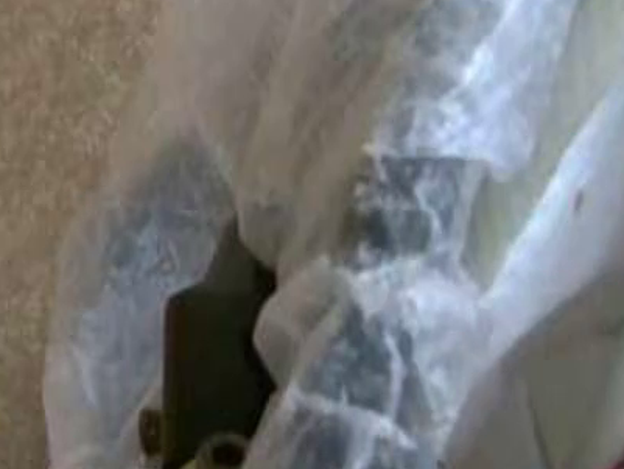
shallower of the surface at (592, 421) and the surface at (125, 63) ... surface at (592, 421)
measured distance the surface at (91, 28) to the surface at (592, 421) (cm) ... 34.3
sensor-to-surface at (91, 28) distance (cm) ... 42.9
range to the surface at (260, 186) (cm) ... 12.6
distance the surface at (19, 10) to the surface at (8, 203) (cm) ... 8.8
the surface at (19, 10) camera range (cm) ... 42.1
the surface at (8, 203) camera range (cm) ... 39.5
